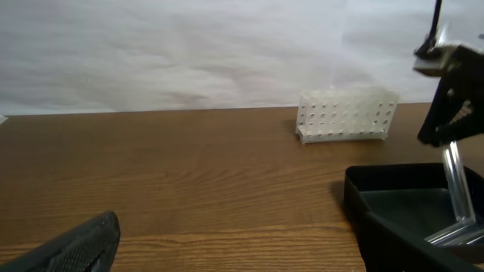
### How wide do my fingers need to spread to hold the white perforated rack near (347, 115)?
a. 10.1 cm
b. 6.8 cm
c. 4.6 cm
d. 3.1 cm
a

### What's the span of the white perforated rack near (347, 115) along its longest direction?
a. 9.1 cm
b. 18.3 cm
b

### Which is nearer to the camera, would you say: the black tray near (393, 208) or the test tube near (456, 181)?
a. the test tube
b. the black tray
a

